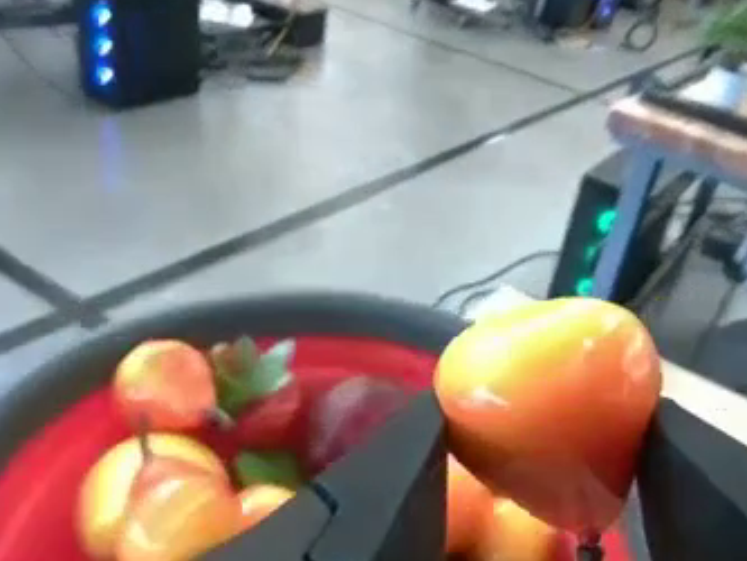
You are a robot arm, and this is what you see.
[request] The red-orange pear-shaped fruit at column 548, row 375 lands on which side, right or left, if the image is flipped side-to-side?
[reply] left
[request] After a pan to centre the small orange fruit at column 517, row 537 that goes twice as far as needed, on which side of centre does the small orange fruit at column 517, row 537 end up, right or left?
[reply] left
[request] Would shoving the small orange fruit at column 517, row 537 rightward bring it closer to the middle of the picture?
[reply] no
